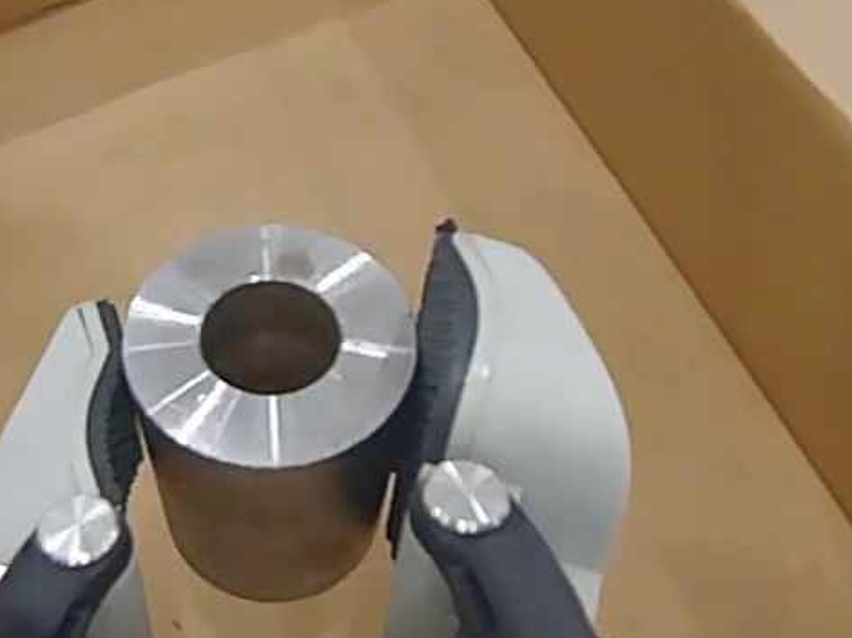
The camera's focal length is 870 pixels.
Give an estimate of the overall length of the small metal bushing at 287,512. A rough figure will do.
The length of the small metal bushing at 287,512 is about 2 in.

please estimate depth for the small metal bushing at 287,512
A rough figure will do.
The camera sees the small metal bushing at 287,512 at a depth of 4 in.

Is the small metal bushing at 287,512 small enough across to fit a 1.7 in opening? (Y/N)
Y

